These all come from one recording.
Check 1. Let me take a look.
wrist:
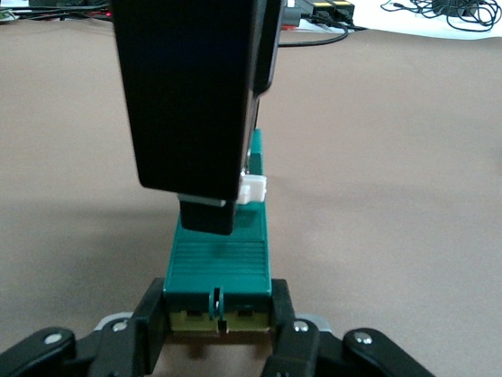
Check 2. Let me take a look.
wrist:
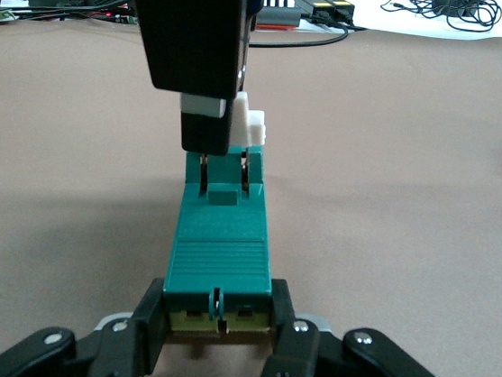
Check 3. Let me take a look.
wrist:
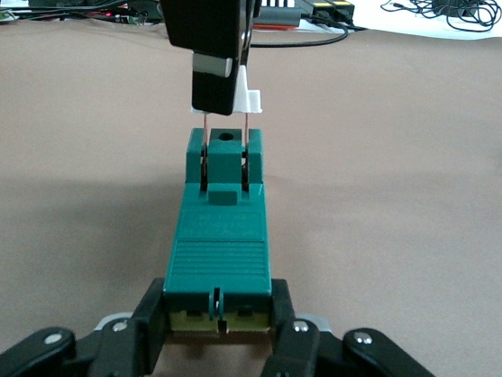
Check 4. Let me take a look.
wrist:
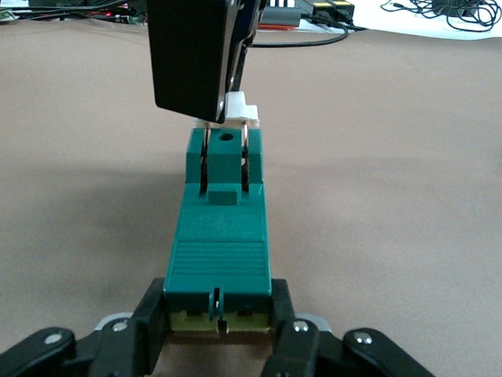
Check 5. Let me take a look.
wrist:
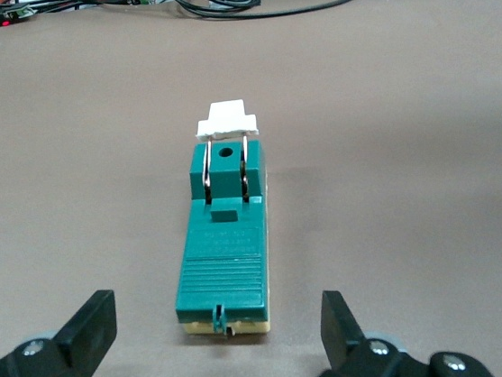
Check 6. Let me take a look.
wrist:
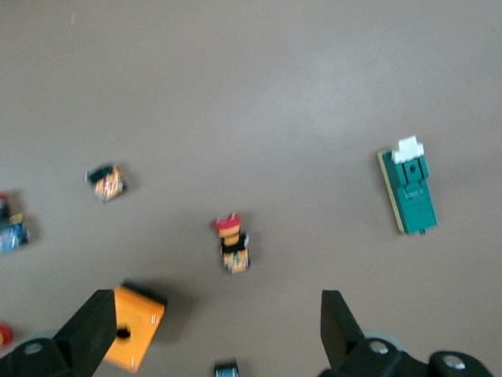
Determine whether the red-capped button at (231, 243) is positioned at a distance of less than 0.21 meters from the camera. No
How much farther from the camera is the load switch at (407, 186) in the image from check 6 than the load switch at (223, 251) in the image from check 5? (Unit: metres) 0.293 meters
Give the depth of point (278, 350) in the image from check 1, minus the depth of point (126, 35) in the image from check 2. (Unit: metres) -0.410 meters
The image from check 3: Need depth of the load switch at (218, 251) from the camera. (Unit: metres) 0.152 meters
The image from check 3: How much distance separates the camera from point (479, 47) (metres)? 0.533 meters
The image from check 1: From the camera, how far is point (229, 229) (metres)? 0.137 meters
